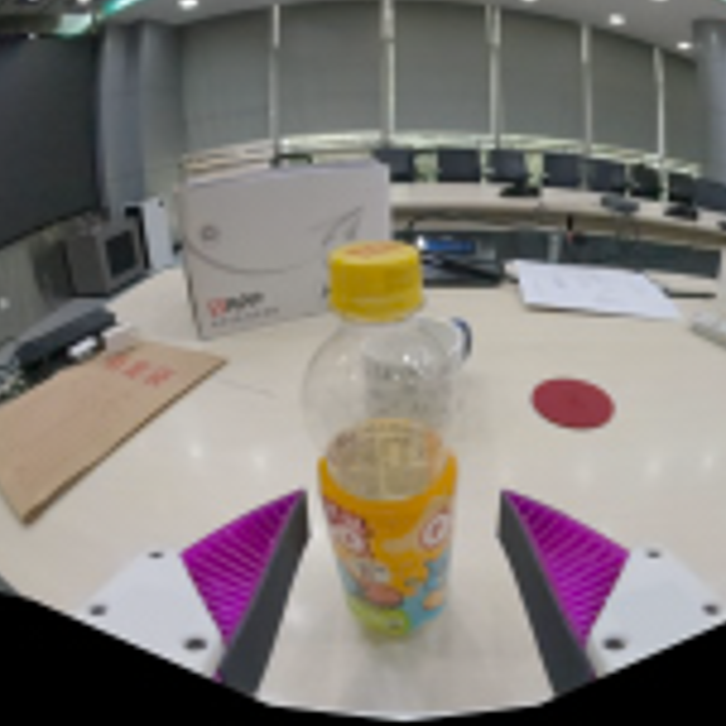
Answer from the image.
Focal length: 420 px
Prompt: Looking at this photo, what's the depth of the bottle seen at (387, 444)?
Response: 0.137 m

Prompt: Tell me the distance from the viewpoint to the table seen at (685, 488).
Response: 0.265 m

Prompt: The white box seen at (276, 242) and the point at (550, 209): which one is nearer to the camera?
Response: the white box seen at (276, 242)

